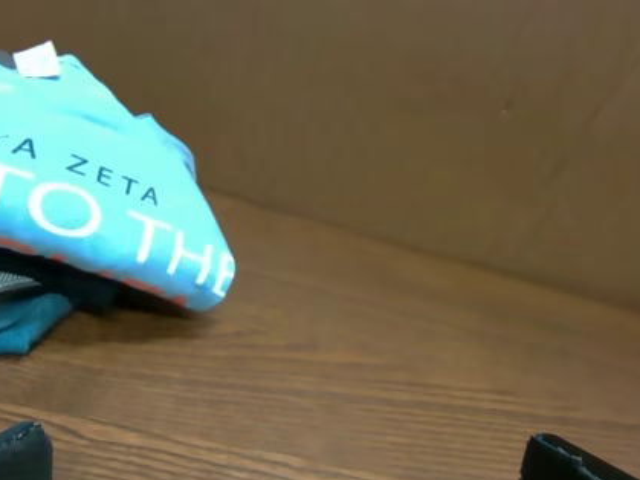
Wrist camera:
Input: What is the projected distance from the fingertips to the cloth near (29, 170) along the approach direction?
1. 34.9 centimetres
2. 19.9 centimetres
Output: 2
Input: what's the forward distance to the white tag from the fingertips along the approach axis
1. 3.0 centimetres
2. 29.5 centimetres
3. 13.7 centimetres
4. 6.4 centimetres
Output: 2
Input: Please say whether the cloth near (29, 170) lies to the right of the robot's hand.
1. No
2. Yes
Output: 1
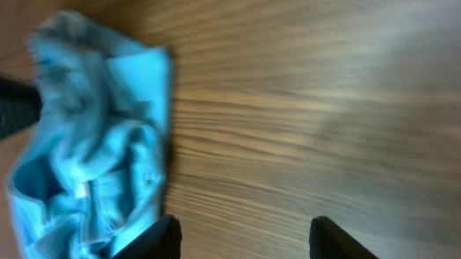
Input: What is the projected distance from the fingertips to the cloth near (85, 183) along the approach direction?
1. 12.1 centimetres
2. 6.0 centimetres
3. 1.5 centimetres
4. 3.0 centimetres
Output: 1
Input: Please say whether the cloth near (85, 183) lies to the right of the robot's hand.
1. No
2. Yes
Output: 1
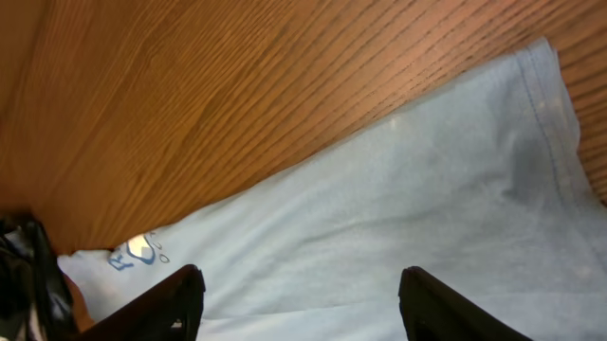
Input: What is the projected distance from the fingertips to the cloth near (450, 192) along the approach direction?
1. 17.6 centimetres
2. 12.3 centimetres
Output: 2
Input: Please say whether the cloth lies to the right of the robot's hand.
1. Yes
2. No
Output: 1
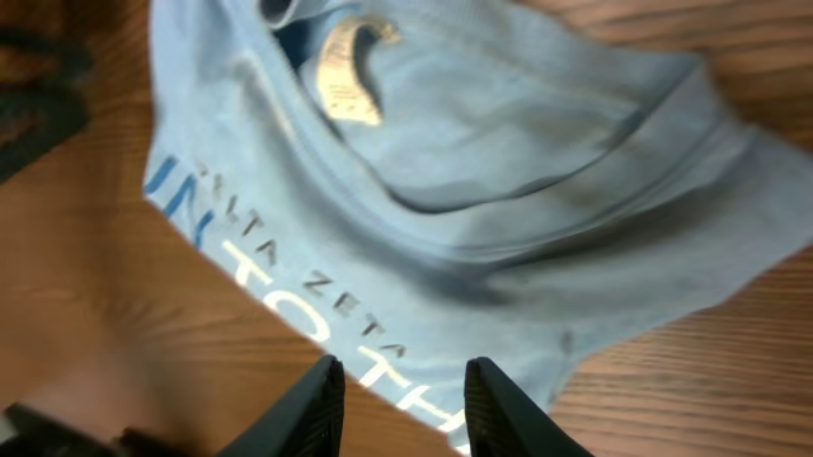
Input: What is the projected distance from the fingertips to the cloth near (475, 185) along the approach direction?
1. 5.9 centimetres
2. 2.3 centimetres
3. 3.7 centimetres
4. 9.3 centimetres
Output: 4
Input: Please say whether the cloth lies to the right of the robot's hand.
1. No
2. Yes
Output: 2
